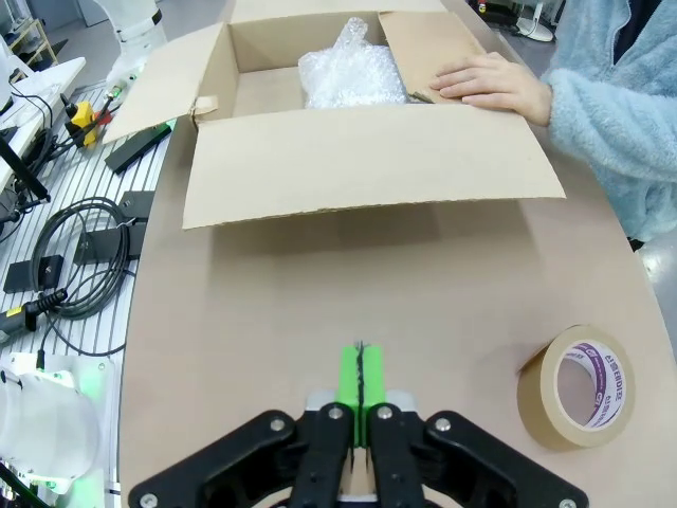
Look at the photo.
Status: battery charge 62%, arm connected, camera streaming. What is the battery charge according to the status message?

62%

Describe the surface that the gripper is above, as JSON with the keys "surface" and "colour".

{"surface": "tabletop", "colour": "tan"}

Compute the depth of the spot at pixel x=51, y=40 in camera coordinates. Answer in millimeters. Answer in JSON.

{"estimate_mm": 2912}

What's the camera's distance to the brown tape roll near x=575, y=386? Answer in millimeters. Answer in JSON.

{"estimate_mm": 306}

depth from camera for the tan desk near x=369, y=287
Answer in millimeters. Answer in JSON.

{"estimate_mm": 366}

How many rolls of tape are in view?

Just one

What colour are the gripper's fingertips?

The gripper's fingertips are bright green.

